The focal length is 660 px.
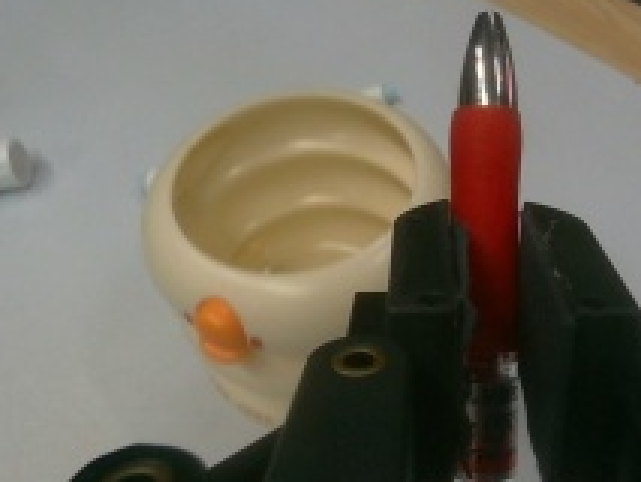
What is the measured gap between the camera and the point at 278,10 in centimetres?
44.6

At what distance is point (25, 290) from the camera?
32.5 centimetres

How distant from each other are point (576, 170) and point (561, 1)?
190 mm

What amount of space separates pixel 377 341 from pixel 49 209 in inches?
12.50

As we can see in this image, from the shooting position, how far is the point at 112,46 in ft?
1.449

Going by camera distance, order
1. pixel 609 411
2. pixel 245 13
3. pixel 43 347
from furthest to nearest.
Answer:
pixel 245 13
pixel 43 347
pixel 609 411

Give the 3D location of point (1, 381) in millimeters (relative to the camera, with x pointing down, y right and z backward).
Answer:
(58, -132, -297)

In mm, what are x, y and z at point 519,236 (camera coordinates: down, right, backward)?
(-1, 32, -101)

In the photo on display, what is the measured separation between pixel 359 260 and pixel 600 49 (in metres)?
0.315

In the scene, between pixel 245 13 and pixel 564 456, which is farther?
pixel 245 13

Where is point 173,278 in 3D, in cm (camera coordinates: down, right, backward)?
(1.1, -4.2, -20.2)

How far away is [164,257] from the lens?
8.05 inches

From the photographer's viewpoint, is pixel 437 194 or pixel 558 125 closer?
pixel 437 194

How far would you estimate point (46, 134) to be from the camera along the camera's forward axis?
0.394 metres

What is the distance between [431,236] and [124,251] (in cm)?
26.1

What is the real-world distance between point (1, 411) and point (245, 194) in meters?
0.136

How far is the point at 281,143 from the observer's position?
0.834 feet

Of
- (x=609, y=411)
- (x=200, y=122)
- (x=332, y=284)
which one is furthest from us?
(x=200, y=122)

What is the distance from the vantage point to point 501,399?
0.327ft

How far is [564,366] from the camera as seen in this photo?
7.3 centimetres

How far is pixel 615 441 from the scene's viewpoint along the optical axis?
0.074m

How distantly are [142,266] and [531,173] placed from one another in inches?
7.78

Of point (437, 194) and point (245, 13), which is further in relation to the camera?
point (245, 13)
